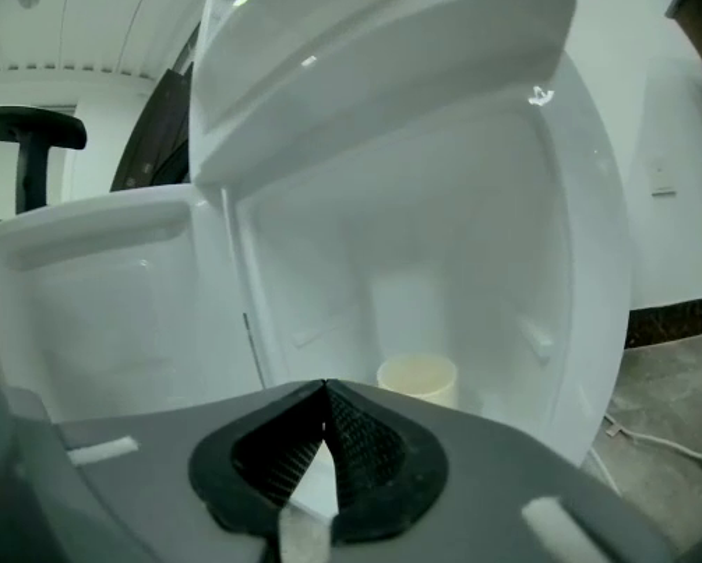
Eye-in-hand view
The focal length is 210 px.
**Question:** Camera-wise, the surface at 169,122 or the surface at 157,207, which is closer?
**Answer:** The surface at 157,207.

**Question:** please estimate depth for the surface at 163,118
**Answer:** Roughly 66.2cm.

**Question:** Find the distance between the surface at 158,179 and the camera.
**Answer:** Roughly 36.3cm.

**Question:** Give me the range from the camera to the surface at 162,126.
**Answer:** Roughly 66.5cm.

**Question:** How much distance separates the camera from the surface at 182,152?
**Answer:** Roughly 36.4cm.

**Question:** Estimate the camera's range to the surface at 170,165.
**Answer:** Roughly 36.3cm.

